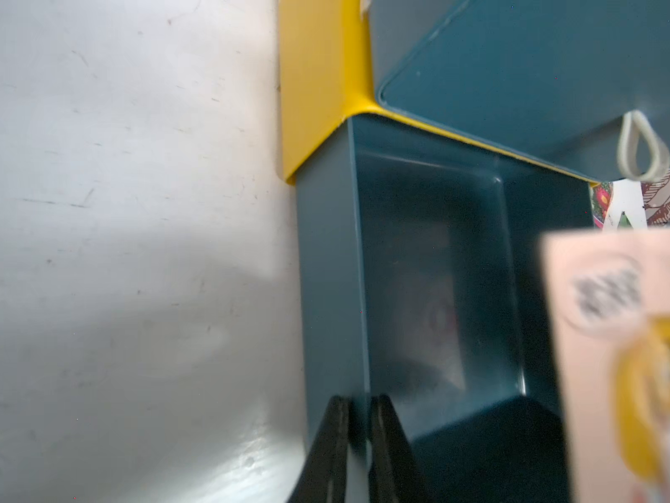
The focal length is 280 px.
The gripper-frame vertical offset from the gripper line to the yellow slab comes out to 10 cm up.
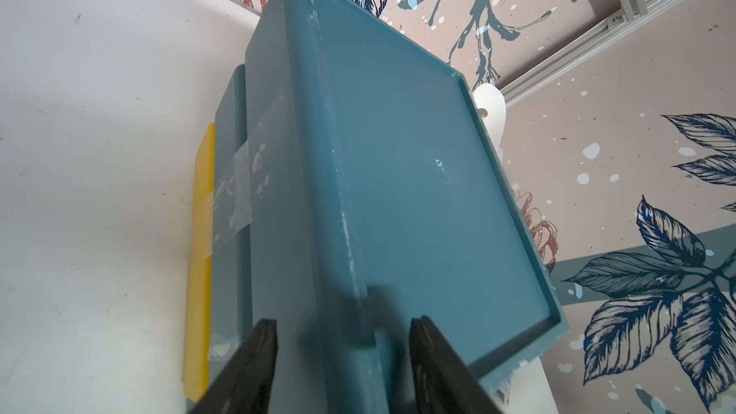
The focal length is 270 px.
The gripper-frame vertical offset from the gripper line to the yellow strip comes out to 13 cm down.
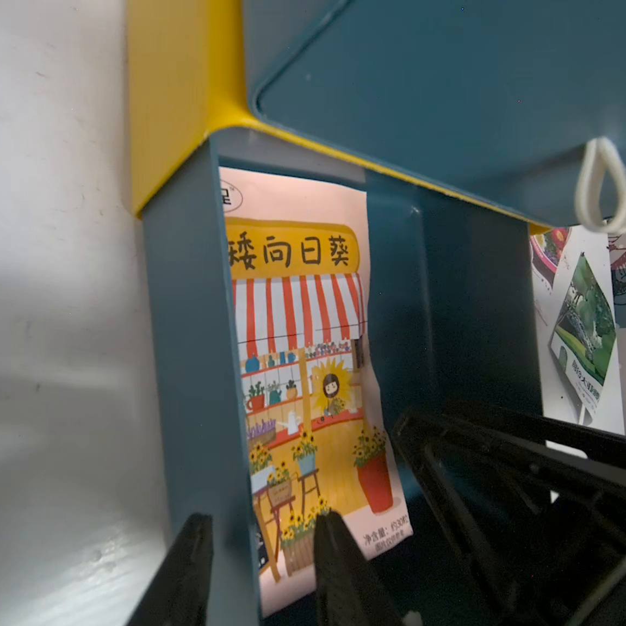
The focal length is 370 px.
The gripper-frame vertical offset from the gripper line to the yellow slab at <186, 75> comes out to 10 cm up.
